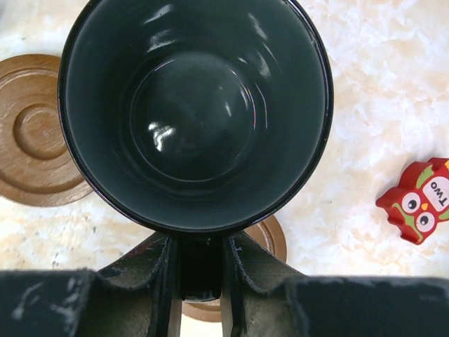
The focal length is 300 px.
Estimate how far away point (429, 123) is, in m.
0.270
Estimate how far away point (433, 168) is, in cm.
26.0
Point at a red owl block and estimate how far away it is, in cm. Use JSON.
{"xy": [419, 205], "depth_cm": 25.6}
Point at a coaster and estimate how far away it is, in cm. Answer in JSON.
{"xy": [17, 154], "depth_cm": 21.8}
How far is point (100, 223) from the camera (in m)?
0.239
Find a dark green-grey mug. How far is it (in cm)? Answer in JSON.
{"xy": [194, 88], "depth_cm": 13.0}
